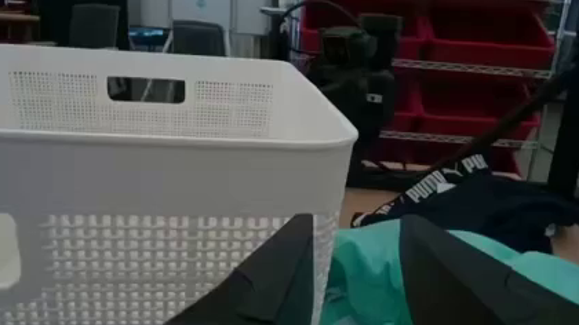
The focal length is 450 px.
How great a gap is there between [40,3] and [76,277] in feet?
13.17

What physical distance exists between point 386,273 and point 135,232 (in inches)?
8.58

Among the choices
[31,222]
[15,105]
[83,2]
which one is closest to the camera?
[31,222]

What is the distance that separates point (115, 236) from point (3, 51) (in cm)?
39.9

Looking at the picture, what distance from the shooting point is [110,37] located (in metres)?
3.33

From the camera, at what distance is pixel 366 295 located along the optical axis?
0.33m

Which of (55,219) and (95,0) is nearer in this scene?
(55,219)

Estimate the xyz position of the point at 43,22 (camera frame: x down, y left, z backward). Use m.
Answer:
(-1.056, 1.849, -3.471)

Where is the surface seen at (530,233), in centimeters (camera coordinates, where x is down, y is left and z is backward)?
(9.5, -32.1, -57.2)

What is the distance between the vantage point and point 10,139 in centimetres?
13.6

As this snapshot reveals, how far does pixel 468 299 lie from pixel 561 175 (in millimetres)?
820

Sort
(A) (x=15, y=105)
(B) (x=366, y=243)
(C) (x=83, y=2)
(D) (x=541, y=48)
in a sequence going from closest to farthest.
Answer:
(B) (x=366, y=243) → (A) (x=15, y=105) → (D) (x=541, y=48) → (C) (x=83, y=2)

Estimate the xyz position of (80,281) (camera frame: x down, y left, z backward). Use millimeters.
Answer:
(42, 73, -162)

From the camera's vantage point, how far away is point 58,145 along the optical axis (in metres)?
0.14

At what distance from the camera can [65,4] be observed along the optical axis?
3505 mm

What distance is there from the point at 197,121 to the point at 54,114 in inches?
5.68

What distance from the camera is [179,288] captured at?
0.17 meters

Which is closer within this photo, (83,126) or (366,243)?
(366,243)

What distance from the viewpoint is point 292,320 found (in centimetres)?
7.1

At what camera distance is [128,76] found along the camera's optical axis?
0.48m

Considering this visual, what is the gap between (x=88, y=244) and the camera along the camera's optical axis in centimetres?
15.5

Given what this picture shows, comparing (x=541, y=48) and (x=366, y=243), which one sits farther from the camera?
(x=541, y=48)
